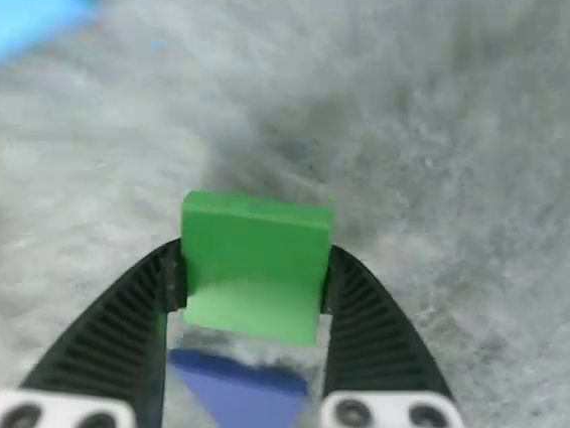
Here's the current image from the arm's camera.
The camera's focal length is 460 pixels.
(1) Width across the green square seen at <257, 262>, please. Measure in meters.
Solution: around 0.036 m
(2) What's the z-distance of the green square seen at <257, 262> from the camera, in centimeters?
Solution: around 11.3 cm
